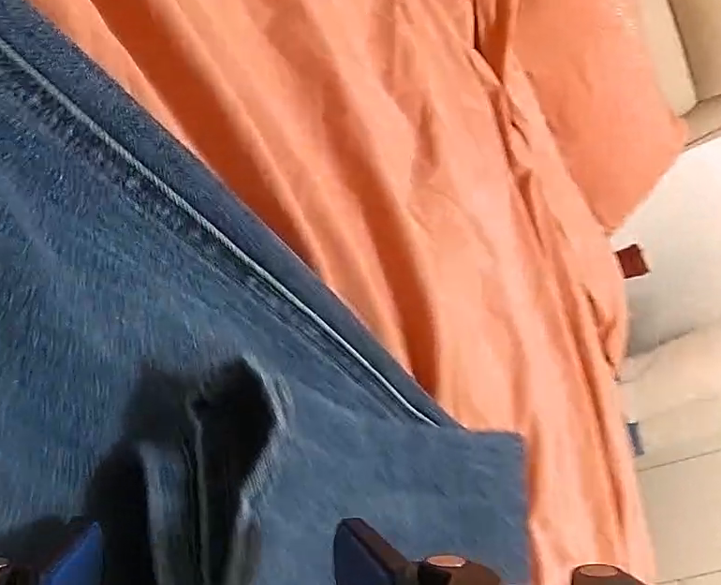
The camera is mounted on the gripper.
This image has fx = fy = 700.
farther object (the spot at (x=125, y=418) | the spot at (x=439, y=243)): The spot at (x=439, y=243).
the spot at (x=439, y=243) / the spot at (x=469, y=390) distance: 97 mm.
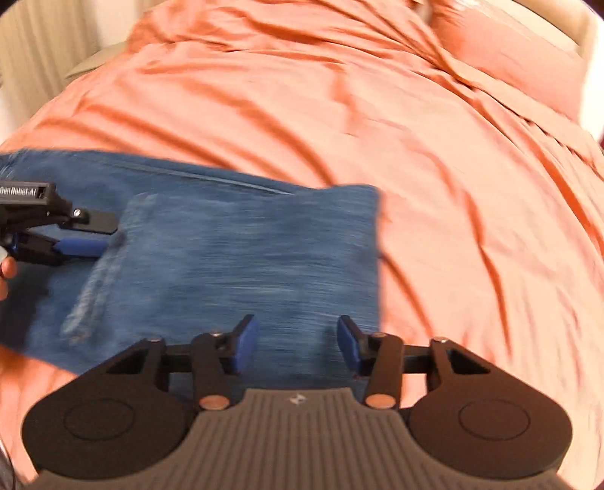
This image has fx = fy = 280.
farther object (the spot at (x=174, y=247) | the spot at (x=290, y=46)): The spot at (x=290, y=46).
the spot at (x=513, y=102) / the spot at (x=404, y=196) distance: 569 mm.
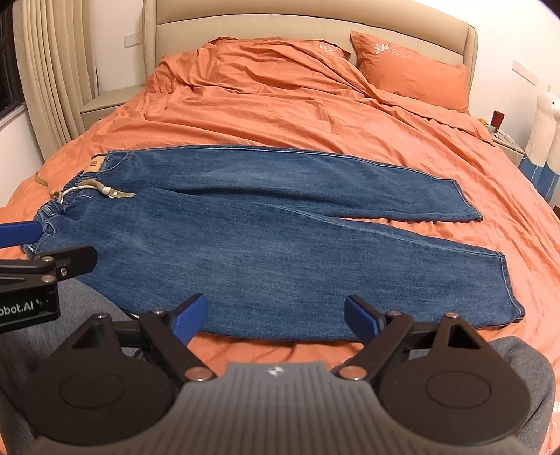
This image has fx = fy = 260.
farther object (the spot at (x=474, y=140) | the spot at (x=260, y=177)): The spot at (x=474, y=140).
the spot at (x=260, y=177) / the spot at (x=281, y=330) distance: 315 mm.
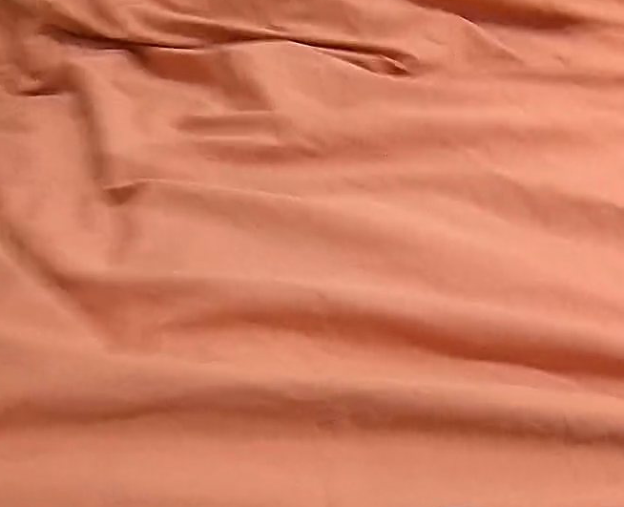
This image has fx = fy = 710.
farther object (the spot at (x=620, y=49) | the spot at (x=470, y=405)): The spot at (x=620, y=49).
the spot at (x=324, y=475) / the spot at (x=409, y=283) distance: 130 mm.
